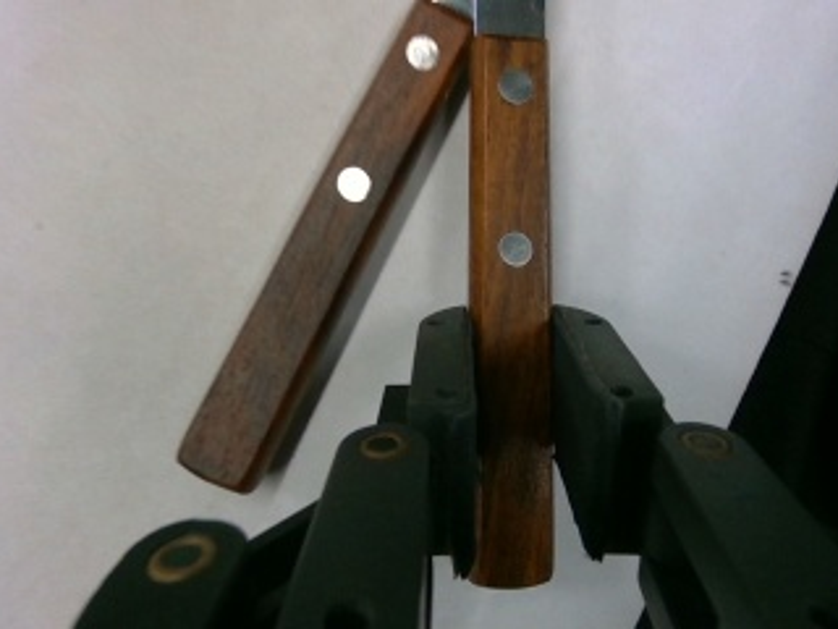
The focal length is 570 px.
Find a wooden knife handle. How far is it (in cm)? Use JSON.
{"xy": [260, 399], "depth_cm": 10.6}
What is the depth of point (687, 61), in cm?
11.2
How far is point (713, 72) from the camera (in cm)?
11.3
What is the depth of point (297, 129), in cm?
11.3
